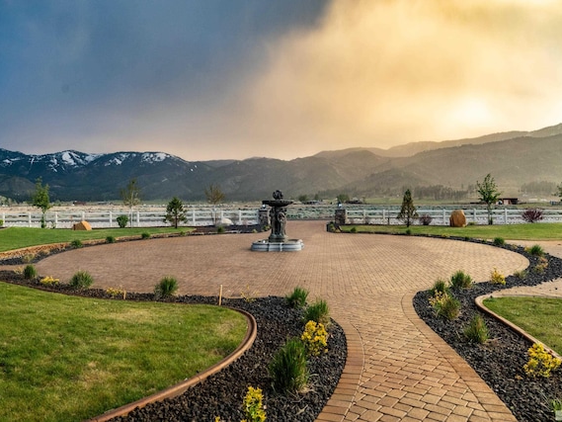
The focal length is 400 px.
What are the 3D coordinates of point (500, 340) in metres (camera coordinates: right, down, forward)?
(3.25, 1.92, 5.93)

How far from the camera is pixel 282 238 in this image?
17906mm

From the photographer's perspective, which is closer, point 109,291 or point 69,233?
point 109,291

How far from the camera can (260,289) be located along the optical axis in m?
9.76

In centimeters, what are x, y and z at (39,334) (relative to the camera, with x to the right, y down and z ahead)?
(-324, 166, 535)

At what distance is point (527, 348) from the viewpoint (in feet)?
18.4

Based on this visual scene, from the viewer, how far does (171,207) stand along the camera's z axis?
27.8 metres

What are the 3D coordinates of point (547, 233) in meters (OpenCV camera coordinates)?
(14.71, 1.26, 22.05)

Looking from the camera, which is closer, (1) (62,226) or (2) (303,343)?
(2) (303,343)

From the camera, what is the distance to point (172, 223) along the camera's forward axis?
102ft

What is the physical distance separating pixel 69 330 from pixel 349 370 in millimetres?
3878

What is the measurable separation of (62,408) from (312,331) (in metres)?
3.04

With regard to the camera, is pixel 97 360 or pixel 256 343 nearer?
pixel 97 360

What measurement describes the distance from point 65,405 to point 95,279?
7.53 meters

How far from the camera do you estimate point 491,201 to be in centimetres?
2985

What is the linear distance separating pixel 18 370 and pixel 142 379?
1372 mm

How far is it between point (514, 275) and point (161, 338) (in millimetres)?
9470

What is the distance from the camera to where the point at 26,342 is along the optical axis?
16.6 ft

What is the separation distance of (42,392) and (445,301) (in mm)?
6131

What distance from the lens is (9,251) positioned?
15759mm

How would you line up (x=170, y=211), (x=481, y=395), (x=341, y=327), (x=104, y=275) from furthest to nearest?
1. (x=170, y=211)
2. (x=104, y=275)
3. (x=341, y=327)
4. (x=481, y=395)

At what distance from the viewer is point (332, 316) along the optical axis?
7.18 metres

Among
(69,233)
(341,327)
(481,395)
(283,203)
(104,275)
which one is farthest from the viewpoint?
(69,233)
